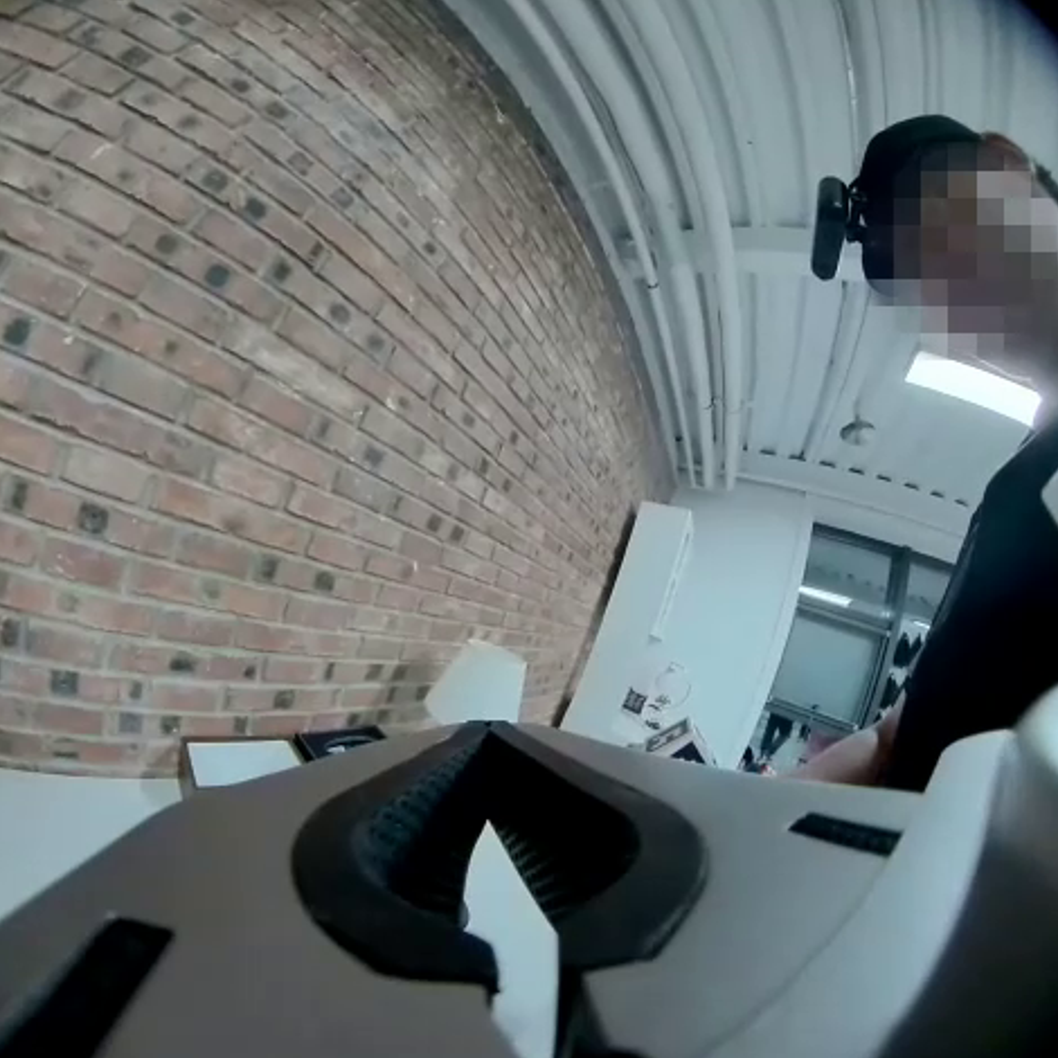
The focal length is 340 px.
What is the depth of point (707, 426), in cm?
176.9
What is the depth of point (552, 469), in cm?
107.2
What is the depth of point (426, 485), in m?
0.699
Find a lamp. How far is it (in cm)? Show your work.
Pixel: (485, 678)
Endpoints: (437, 682), (523, 682)
Size in the image = 523 − 437 = 86 px
Physical size ≈ 19.0 cm
Distance from the camera = focal length × physical size ÷ size in the image = 340 × 19.0 ÷ 86 = 75.1 cm
